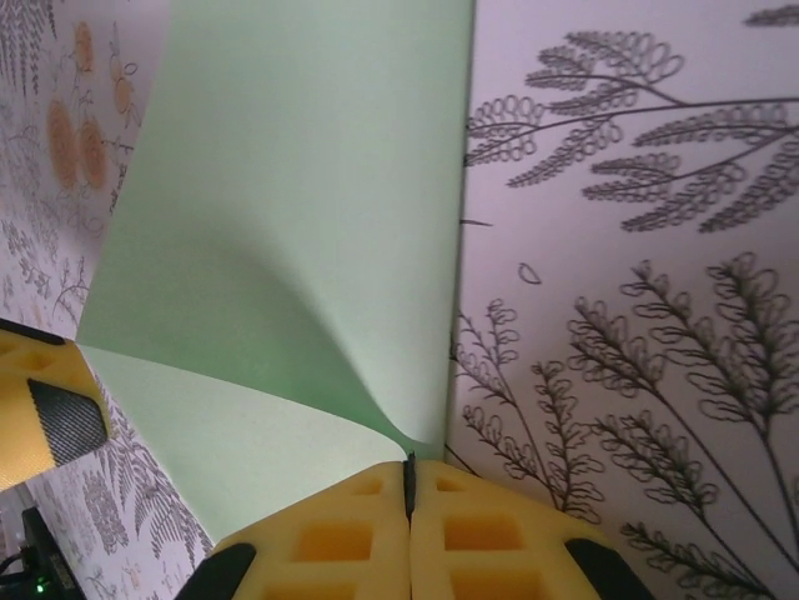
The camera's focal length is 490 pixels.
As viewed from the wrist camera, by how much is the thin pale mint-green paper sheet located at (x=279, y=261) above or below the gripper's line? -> 30 mm up
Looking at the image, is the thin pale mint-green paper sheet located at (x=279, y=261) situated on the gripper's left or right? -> left
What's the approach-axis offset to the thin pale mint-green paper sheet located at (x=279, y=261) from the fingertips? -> around 42 mm
